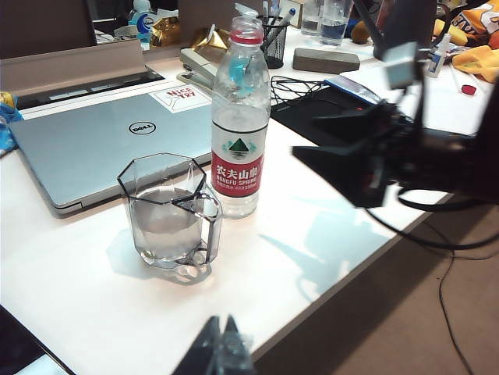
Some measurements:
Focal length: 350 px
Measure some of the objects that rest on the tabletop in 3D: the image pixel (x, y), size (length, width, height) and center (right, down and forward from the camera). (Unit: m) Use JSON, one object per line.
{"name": "clear glass mug", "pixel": [175, 218], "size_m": [0.088, 0.077, 0.103], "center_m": [-0.081, 0.033, 0.366]}

